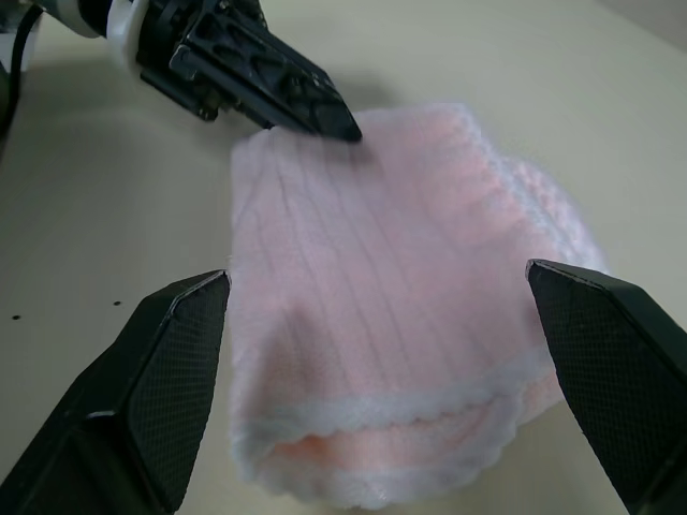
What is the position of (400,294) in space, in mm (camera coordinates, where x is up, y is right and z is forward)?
(-12, 20, 135)

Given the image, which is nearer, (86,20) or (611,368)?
(611,368)

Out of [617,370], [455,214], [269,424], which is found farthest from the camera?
[455,214]

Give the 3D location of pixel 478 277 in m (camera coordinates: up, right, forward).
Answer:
(-0.007, 0.045, 0.138)

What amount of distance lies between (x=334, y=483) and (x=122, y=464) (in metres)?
0.061

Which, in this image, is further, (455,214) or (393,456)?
(455,214)

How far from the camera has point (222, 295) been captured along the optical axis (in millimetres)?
96

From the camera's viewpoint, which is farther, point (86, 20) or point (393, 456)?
point (86, 20)

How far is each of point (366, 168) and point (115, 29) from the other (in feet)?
0.399

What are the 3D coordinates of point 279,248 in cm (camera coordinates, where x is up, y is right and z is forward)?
(0.3, -2.2, 15.7)

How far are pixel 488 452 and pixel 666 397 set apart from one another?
64mm

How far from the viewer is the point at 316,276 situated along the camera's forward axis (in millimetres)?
146

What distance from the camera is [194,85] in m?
0.189

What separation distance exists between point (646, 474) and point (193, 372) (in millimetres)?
76

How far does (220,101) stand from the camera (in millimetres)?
199

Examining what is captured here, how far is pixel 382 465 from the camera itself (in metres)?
0.108

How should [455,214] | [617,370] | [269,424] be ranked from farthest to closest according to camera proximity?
[455,214], [269,424], [617,370]

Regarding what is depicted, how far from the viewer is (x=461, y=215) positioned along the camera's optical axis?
0.162 meters

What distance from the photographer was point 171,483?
0.222 feet

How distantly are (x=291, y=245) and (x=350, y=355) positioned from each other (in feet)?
0.180

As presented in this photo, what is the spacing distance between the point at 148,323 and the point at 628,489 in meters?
0.082

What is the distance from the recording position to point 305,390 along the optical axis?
0.112m

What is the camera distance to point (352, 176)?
0.192m
